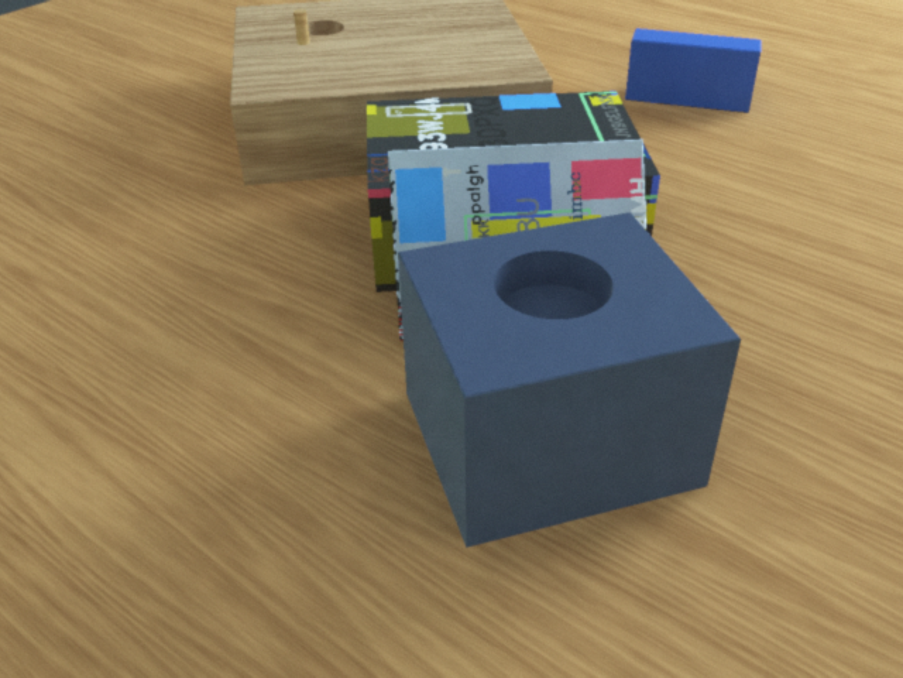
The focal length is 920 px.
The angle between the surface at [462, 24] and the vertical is 90 degrees.
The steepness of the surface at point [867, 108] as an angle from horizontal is 0 degrees.
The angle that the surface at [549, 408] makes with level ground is 90 degrees.
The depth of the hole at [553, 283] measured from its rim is 0.014 meters.
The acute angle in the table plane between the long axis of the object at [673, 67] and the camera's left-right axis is 16 degrees.
